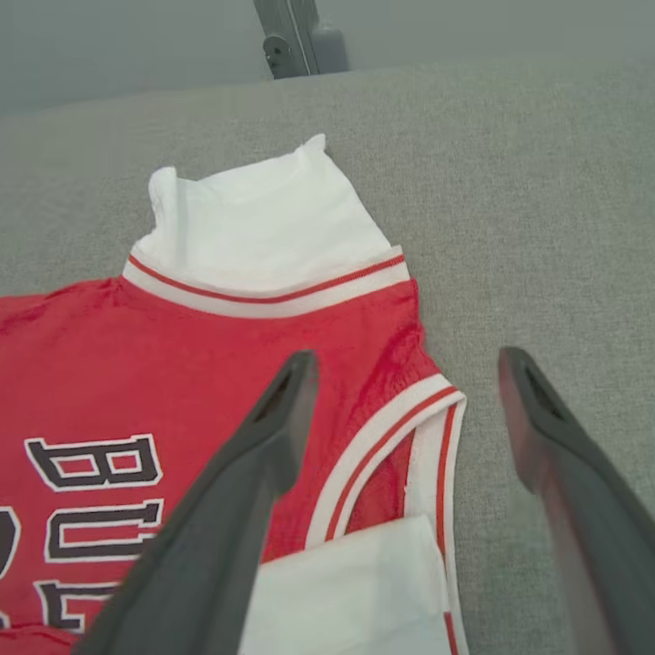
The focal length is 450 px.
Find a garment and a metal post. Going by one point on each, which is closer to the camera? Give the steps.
Garment: at (80, 363), depth ≈ 23.9 cm
Metal post: at (296, 35), depth ≈ 57.1 cm
Depths: 23.9 < 57.1
Closer: garment
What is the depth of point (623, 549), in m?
0.060
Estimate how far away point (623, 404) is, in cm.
21.7
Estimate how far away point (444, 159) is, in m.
0.287
